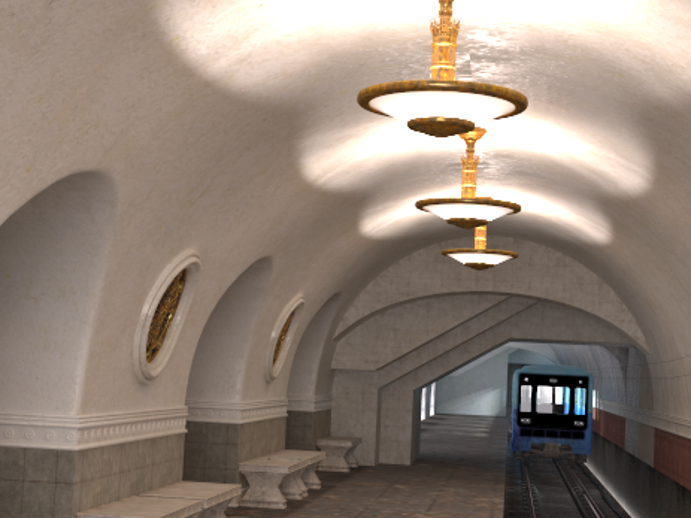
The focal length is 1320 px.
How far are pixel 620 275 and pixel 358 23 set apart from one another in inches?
459

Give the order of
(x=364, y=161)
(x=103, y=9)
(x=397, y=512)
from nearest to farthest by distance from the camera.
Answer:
(x=103, y=9) < (x=364, y=161) < (x=397, y=512)

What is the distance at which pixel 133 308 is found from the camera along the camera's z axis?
10.7m

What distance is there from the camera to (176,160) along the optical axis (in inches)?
375

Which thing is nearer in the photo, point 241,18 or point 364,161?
point 241,18

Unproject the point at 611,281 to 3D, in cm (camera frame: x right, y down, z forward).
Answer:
(419, 35, 2096)

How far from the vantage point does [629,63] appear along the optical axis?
8863 millimetres

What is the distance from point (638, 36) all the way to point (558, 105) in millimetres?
2776

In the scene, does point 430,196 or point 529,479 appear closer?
point 430,196

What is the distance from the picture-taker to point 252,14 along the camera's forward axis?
7.86 m

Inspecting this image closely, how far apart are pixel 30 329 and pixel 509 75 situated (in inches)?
163

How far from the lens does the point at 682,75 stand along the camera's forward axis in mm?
8466

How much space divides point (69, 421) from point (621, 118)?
4.89 m

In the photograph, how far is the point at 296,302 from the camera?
1717 cm

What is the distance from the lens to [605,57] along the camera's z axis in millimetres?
8987

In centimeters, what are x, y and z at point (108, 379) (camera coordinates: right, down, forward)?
(-188, 96, 1046)

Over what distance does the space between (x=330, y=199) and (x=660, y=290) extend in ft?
16.7

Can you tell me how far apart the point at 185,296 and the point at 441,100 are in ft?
16.4

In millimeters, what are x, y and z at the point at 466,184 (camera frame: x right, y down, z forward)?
(1144, -708, 12561)

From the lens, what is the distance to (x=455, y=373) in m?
58.9

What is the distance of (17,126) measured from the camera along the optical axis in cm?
699

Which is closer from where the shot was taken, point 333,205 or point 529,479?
point 333,205

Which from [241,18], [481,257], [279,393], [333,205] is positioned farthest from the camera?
[279,393]
